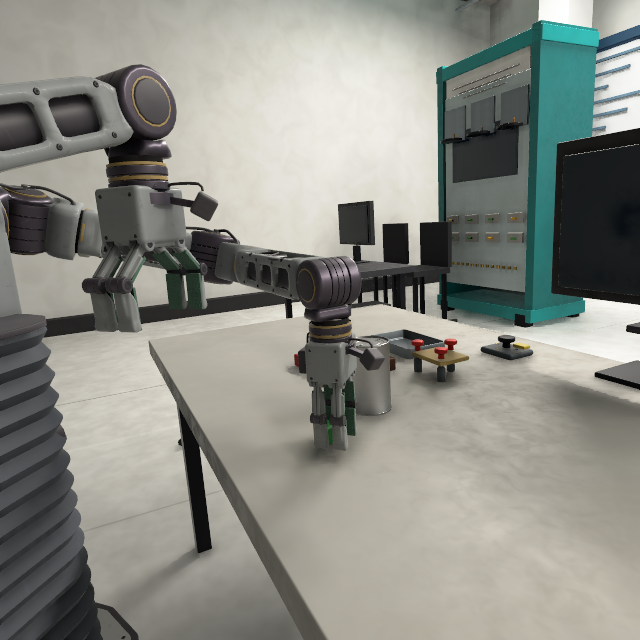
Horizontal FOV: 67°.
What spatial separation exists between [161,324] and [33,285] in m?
1.438

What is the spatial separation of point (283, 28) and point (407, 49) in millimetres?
1916

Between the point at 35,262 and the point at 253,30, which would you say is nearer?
the point at 35,262

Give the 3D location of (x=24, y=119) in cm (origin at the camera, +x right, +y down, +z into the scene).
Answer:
(-24.9, -16.9, 40.3)

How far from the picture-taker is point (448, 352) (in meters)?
1.061

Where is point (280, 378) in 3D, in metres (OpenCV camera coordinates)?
(-0.091, 0.134, 1.098)

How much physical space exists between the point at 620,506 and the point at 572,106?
14.848ft

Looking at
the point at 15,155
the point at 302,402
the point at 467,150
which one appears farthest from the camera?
the point at 467,150

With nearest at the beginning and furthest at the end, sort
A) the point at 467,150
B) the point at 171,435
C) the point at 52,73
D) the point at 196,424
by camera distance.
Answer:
the point at 196,424, the point at 171,435, the point at 467,150, the point at 52,73

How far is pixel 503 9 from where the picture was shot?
7.195 metres

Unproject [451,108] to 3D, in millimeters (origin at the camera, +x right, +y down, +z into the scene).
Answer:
(1348, -2168, 4909)

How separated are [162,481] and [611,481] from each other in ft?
6.340

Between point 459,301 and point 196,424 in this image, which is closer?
point 196,424

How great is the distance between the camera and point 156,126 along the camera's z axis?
49.9 cm

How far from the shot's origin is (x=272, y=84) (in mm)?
6146

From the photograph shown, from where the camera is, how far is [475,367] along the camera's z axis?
108.9cm

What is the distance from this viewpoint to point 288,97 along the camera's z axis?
20.550 ft

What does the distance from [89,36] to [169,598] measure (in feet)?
19.037

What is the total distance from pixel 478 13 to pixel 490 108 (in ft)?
13.362

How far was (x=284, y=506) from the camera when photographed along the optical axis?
0.606 meters

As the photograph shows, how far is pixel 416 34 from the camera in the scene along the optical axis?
692.8cm

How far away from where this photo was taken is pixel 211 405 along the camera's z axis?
3.150 feet
